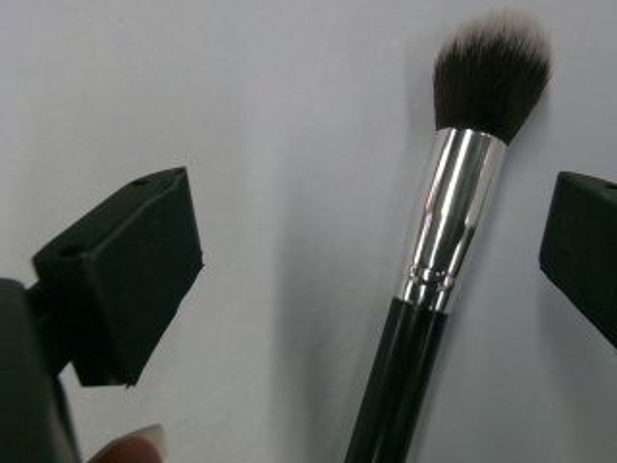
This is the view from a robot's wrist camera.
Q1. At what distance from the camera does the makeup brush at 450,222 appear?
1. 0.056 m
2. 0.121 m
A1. 2. 0.121 m

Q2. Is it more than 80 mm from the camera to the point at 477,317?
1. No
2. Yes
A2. 2. Yes

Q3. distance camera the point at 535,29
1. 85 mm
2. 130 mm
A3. 2. 130 mm

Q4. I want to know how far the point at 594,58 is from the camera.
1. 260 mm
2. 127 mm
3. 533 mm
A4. 2. 127 mm

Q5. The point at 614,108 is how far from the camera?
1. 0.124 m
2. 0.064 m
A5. 1. 0.124 m

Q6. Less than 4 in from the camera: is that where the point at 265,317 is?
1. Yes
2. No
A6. 2. No

